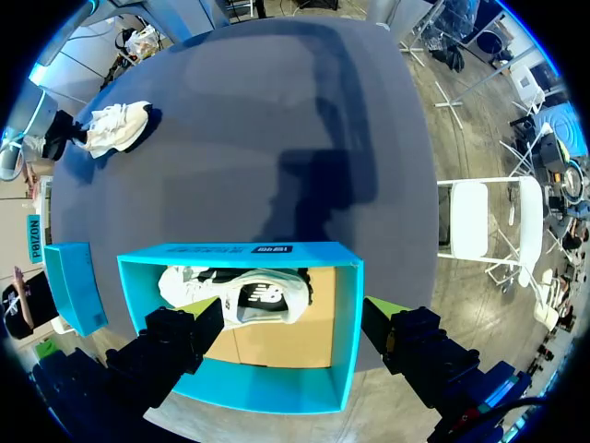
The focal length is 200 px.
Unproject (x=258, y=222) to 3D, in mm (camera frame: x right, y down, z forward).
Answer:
(-63, -5, 350)

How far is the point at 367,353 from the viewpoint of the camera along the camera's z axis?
0.357m

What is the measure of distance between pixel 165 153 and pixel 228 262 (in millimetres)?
326

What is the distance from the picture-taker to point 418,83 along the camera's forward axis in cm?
102.0

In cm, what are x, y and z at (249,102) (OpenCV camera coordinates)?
(-9.1, -25.4, 33.8)

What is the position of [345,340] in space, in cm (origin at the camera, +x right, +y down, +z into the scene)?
(8.1, 17.9, 26.1)

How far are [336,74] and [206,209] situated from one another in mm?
400

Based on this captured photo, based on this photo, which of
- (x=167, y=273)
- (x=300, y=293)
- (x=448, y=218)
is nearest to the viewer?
(x=300, y=293)

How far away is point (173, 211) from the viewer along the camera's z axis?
1.166 feet

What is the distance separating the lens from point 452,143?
104.8 cm

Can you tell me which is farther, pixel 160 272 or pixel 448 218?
pixel 448 218

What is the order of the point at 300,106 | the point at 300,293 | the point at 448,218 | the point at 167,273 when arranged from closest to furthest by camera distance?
the point at 300,293
the point at 167,273
the point at 300,106
the point at 448,218

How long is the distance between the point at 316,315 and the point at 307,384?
0.537 feet

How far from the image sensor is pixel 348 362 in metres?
0.231

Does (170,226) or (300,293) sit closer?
(300,293)

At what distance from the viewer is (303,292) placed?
0.877 ft

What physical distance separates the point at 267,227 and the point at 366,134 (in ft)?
0.866

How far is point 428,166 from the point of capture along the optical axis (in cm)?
33.3

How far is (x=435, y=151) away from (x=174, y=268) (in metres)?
1.582

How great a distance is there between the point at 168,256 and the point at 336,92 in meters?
0.429

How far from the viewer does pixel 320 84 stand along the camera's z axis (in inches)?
13.01

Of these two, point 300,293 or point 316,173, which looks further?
point 316,173

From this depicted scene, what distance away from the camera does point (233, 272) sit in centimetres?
29.3
